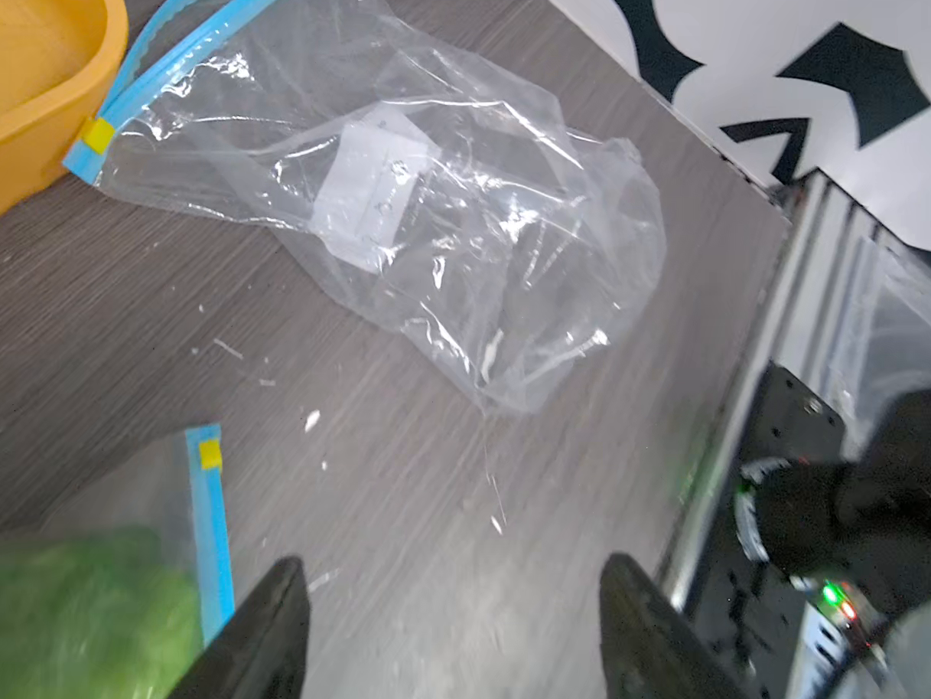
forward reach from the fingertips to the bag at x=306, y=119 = 27 centimeters
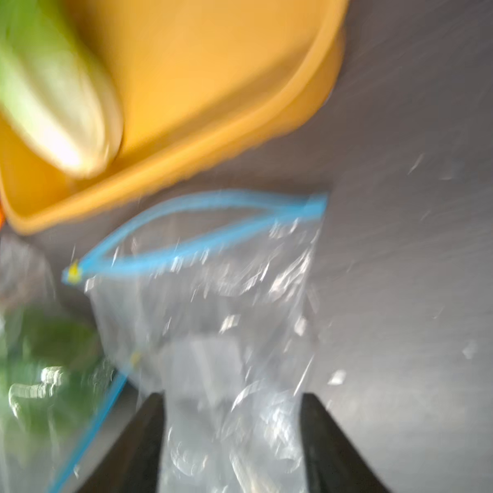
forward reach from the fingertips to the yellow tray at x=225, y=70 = 19 centimeters
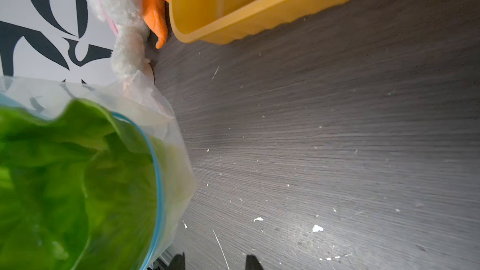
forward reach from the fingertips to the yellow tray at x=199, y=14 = 24 centimeters
